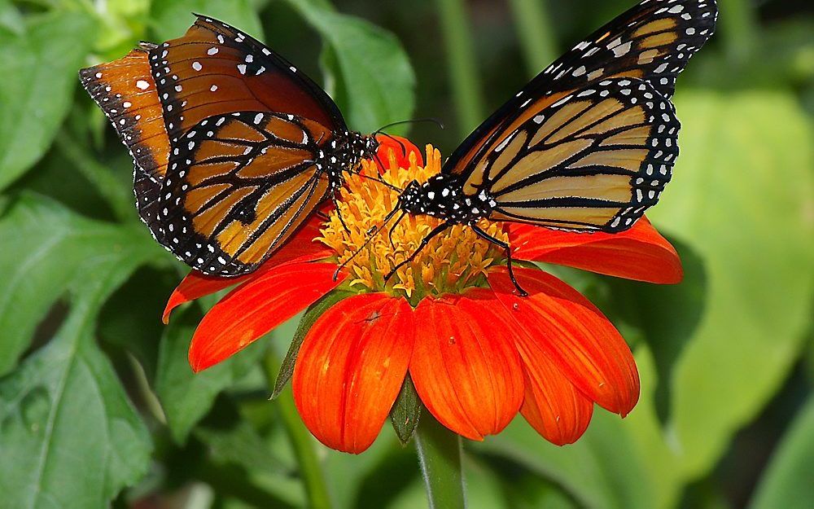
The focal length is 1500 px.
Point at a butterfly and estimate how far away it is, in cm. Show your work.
Position in the image: (224, 144)
Edges: (121, 59), (307, 215)
Apparent size = sqrt((307 - 121)^2 + (215 - 59)^2) = 243 px
Real size ≈ 4.0 cm
Distance = focal length * real size / apparent size = 1500 * 4.0 / 243 = 24.7 cm
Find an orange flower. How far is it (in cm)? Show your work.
Position in the image: (437, 318)
Edges: (168, 305), (677, 281)
Apparent size = sqrt((677 - 168)^2 + (305 - 281)^2) = 510 px
Real size ≈ 7.5 cm
Distance = focal length * real size / apparent size = 1500 * 7.5 / 510 = 22.1 cm
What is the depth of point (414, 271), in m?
0.236
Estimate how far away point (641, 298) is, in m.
0.281
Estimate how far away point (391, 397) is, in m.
0.208
